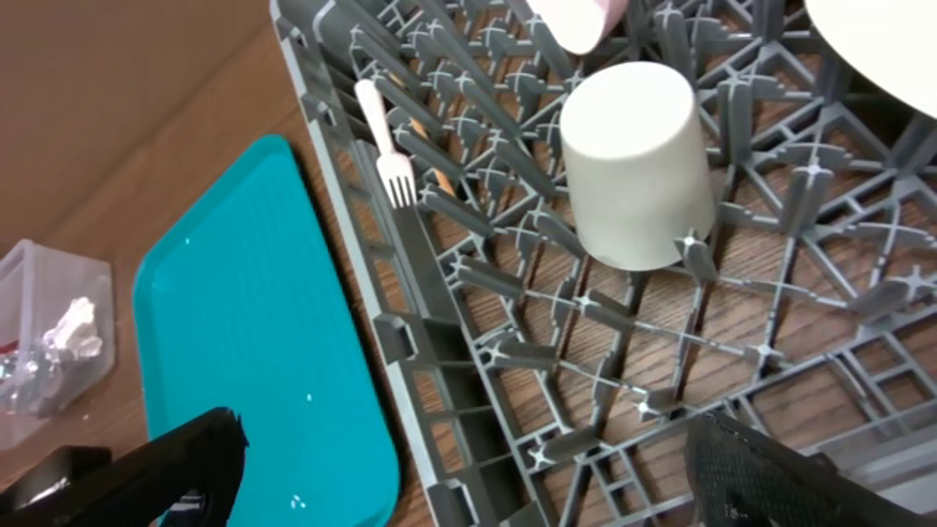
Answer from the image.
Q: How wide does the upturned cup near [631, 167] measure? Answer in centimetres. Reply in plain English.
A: Width-wise, the upturned cup near [631, 167] comes in at 6.1 cm.
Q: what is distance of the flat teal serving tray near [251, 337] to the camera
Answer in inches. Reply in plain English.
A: Seen from the camera, the flat teal serving tray near [251, 337] lies at a depth of 18.7 in.
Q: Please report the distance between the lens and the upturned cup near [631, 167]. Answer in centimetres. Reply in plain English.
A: Looking through the camera, the upturned cup near [631, 167] is about 20.1 cm away.
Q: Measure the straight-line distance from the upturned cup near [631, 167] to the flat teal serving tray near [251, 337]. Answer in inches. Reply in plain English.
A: The actual distance between the upturned cup near [631, 167] and the flat teal serving tray near [251, 337] is close to 16.2 in.
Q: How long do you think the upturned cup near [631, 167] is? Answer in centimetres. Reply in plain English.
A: End to end, the upturned cup near [631, 167] spans about 10.2 cm.
